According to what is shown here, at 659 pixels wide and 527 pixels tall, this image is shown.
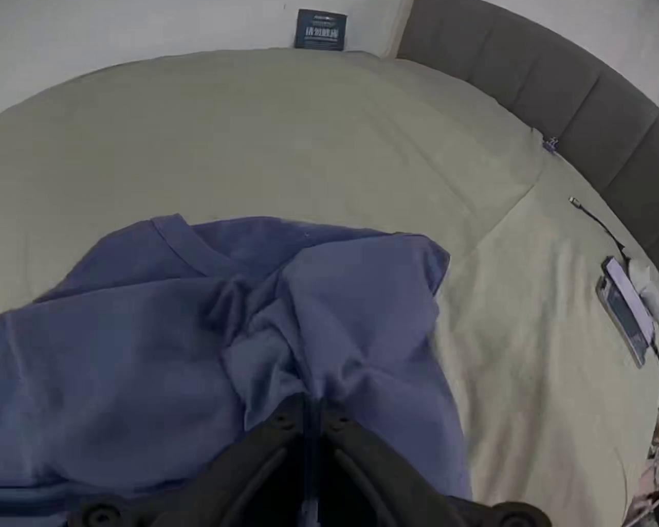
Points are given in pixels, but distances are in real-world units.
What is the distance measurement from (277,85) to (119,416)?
469 millimetres

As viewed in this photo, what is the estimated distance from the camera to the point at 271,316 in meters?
0.138

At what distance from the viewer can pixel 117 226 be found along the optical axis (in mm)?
175

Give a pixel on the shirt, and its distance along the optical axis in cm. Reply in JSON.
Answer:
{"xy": [149, 339], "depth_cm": 12.3}

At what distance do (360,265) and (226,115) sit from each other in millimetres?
268

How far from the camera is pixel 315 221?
218mm

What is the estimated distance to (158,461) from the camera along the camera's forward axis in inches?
3.73

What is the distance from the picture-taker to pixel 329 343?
129mm

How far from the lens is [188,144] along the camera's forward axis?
254mm

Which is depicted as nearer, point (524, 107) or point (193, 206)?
point (193, 206)

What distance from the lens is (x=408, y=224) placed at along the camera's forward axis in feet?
0.794

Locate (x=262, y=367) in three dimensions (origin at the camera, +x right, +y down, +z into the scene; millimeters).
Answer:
(-30, 48, 126)

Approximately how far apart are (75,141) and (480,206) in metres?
0.474

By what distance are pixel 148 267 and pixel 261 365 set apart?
0.292 feet

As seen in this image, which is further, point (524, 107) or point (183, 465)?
point (524, 107)

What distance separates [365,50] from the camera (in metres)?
0.857

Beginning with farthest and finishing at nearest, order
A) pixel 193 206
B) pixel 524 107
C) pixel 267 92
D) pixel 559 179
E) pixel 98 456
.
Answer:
pixel 524 107 → pixel 559 179 → pixel 267 92 → pixel 193 206 → pixel 98 456

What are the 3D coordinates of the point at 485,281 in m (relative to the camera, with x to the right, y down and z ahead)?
(0.132, 0.014, 0.225)
